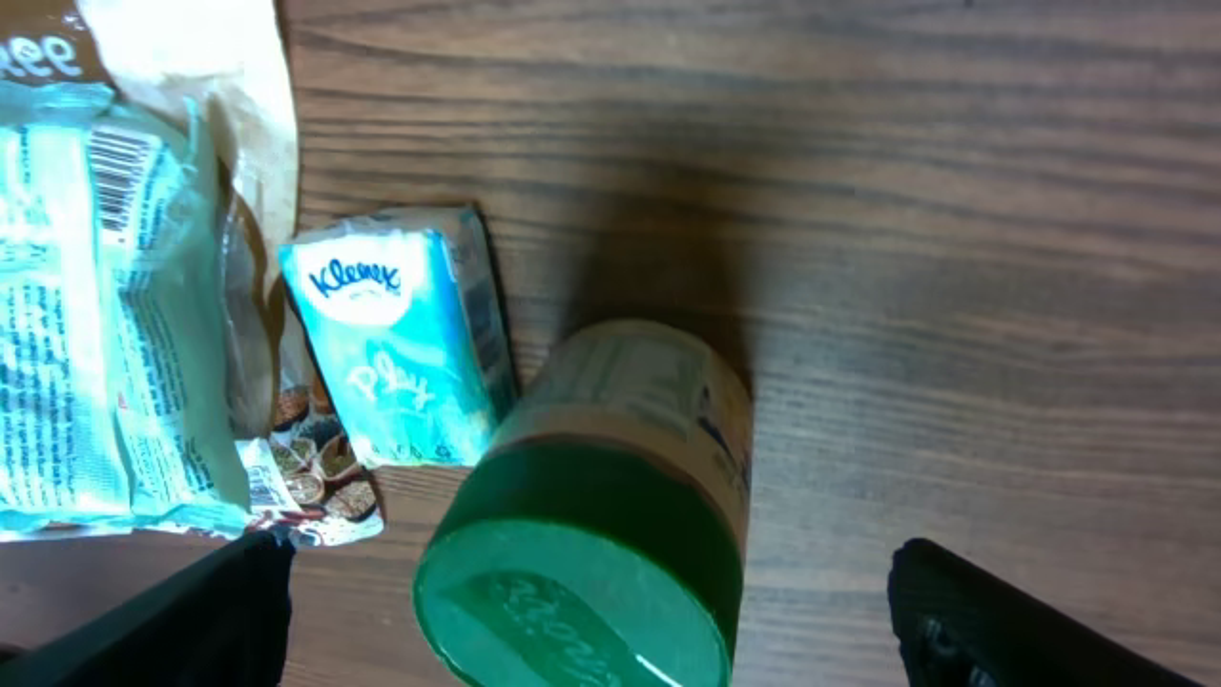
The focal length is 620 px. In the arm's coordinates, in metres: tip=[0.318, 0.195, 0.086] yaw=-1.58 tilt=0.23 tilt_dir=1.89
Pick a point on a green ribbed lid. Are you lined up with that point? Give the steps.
Green ribbed lid: at (579, 579)
Going straight down, the gripper lands at: (632, 470)
Gap right in the picture ≈ -0.007 m
Gap up in the picture ≈ -0.015 m
Picture right, in the arm's axes = (cos(yaw), sin(yaw)) = (cos(-1.58), sin(-1.58)) = (-0.009, -1.000)
Picture up, in the arm's axes = (-sin(yaw), cos(yaw)) = (1.000, -0.009)
Move = gap right * picture right + gap up * picture up = -0.007 * (-0.009, -1.000) + (-0.015) * (1.000, -0.009) = (-0.015, 0.007) m
Target = tip + move = (0.318, 0.195) + (-0.015, 0.007) = (0.303, 0.202) m
Length of the move = sqrt((-0.015)^2 + 0.007^2) = 0.017 m
Lined up (within 0.02 m)? 0.017 < 0.02, so yes
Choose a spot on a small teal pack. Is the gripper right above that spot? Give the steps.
Small teal pack: at (388, 275)
Going straight down, the gripper lands at: (632, 470)
Gap right in the picture ≈ -0.074 m
Gap up in the picture ≈ 0.013 m
Picture right, in the arm's axes = (cos(yaw), sin(yaw)) = (cos(-1.58), sin(-1.58)) = (-0.009, -1.000)
Picture up, in the arm's axes = (-sin(yaw), cos(yaw)) = (1.000, -0.009)
Move = gap right * picture right + gap up * picture up = -0.074 * (-0.009, -1.000) + 0.013 * (1.000, -0.009) = (0.014, 0.074) m
Target = tip + move = (0.318, 0.195) + (0.014, 0.074) = (0.332, 0.269) m
Length of the move = sqrt(0.014^2 + 0.074^2) = 0.075 m
Lined up (within 0.02 m)? 0.075 >= 0.02, so no
